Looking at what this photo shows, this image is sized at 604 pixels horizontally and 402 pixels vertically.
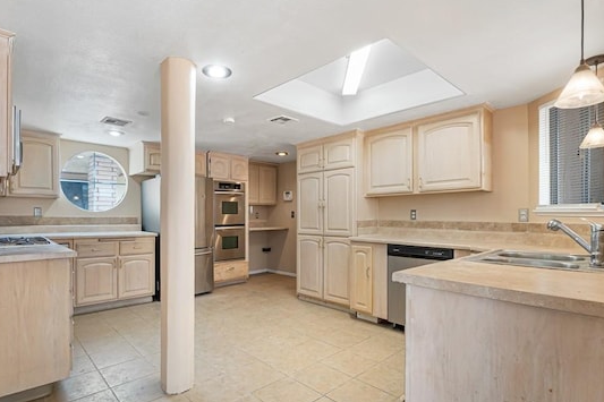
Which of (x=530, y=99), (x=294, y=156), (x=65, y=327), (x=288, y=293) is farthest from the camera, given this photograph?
(x=294, y=156)

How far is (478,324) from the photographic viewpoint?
114 centimetres

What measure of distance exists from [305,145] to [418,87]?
167 cm

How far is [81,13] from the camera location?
158 cm

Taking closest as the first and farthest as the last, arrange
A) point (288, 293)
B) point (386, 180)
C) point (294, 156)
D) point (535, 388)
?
point (535, 388) < point (386, 180) < point (288, 293) < point (294, 156)

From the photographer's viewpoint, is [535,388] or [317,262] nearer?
[535,388]

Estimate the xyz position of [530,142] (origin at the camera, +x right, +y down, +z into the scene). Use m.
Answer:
(2.04, -0.52, 3.05)

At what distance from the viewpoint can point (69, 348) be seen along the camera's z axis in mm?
1917

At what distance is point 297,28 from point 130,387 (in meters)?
2.46

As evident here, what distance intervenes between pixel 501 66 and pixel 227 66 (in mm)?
1872

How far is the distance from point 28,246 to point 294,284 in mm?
3707

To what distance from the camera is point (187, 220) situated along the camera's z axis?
202cm

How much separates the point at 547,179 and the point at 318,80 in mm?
2223

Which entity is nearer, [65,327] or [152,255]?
[65,327]

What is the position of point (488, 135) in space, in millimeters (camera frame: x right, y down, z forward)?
(1752, -612, 3184)

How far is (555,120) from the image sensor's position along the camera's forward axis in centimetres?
291

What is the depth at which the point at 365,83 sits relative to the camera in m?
3.31

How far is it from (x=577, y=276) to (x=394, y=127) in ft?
8.51

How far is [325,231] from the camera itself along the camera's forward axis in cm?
406

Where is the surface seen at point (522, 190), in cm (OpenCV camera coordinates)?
(200, -8, 307)

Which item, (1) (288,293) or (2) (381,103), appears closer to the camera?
(2) (381,103)

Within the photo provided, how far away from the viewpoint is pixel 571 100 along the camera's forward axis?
5.38ft

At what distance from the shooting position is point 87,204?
424 cm
